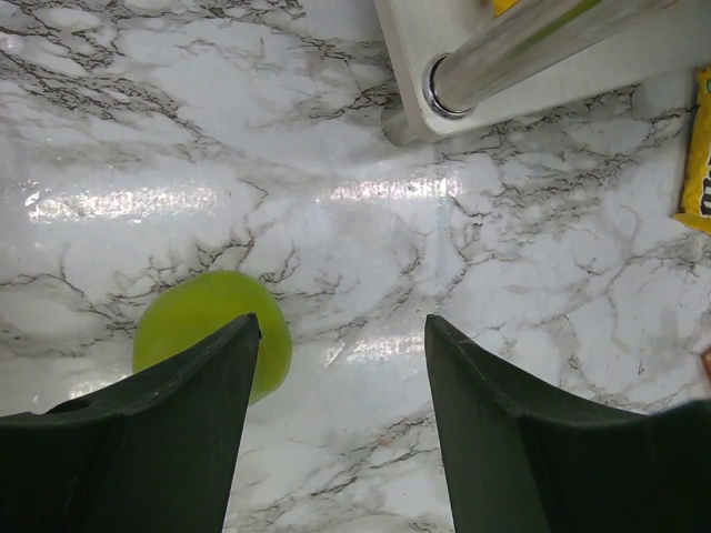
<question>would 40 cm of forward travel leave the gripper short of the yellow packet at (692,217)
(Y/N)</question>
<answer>N.</answer>
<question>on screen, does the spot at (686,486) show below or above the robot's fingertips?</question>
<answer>Below.</answer>
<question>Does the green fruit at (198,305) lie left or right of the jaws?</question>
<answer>left</answer>
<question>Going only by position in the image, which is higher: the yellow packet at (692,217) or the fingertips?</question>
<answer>The yellow packet at (692,217).</answer>
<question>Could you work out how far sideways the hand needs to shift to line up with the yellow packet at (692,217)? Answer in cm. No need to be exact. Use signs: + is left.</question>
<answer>-27</answer>
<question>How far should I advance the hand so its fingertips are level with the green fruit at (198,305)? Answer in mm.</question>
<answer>27</answer>
